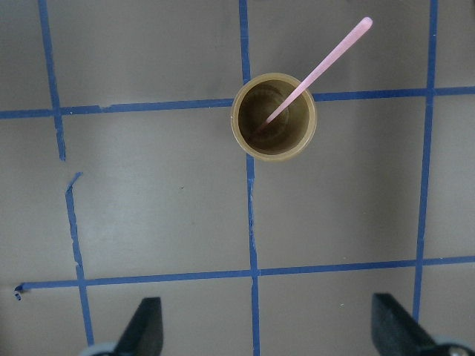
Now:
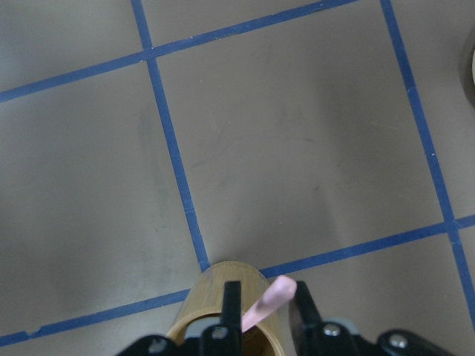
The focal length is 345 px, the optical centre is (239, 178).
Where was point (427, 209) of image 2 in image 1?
[416, 75]
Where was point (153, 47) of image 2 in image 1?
out of view
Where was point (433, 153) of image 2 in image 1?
[434, 34]
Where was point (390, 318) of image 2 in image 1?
[368, 148]
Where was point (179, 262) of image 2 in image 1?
[228, 76]
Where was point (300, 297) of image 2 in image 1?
on the gripper
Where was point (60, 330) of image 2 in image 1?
[127, 110]
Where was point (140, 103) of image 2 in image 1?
out of view
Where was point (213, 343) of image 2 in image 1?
on the gripper
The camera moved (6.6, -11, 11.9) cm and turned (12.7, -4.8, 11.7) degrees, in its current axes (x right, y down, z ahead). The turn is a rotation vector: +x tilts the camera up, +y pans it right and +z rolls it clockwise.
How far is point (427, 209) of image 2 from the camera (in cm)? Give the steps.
Match in image 1: (416, 75)
Lens distortion: small
With the camera's turn undone = (416, 75) rotated by (-12.7, 4.8, -11.7) degrees = (426, 115)
Disparity in y = 115 - 209 = -94 px
Pixels from centre = 115 - 178 = -63 px
Depth = (focal length · move down - pixels from centre · move ahead) / disparity = (345 · (-11) - (-63) · 11.9) / (-94) = (-3795 - (-749.7)) / (-94) = -3045.3 / (-94) = 32.4 cm
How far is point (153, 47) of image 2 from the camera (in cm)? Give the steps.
Match in image 1: out of view, so can't triangulate
Estimated depth ≈ 34.1 cm
